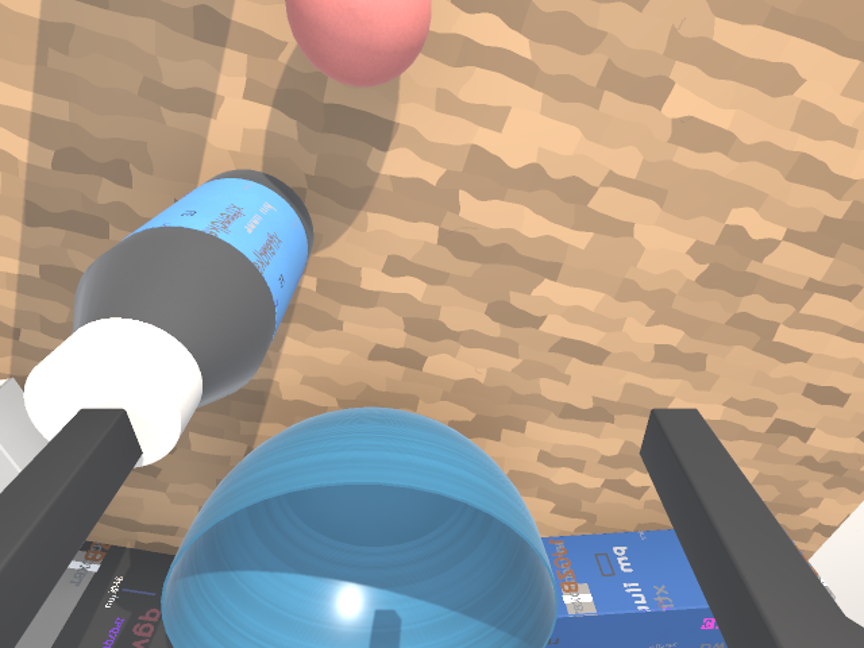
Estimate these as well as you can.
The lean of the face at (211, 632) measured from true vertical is 4 deg.
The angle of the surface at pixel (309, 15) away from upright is 53 deg.
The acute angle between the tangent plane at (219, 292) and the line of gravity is 26 deg.
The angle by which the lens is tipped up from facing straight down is 28 deg.
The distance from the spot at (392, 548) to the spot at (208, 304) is 215 mm.
